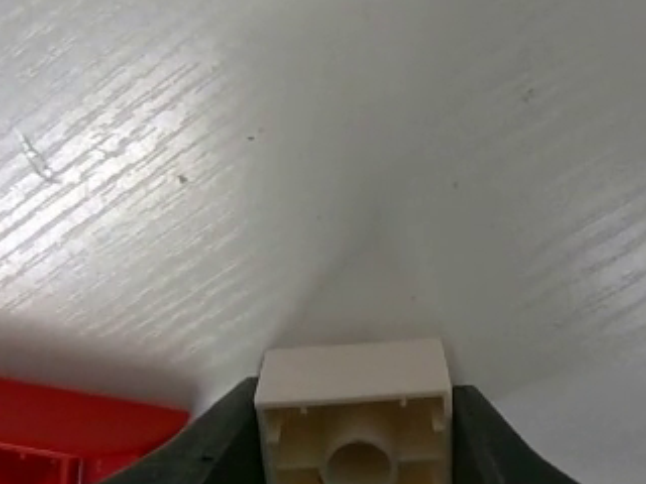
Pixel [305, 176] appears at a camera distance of 5.3 inches.
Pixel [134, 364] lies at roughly 5.8 inches from the camera.
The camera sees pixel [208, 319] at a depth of 5.7 inches.
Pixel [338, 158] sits 5.3 inches from the camera.
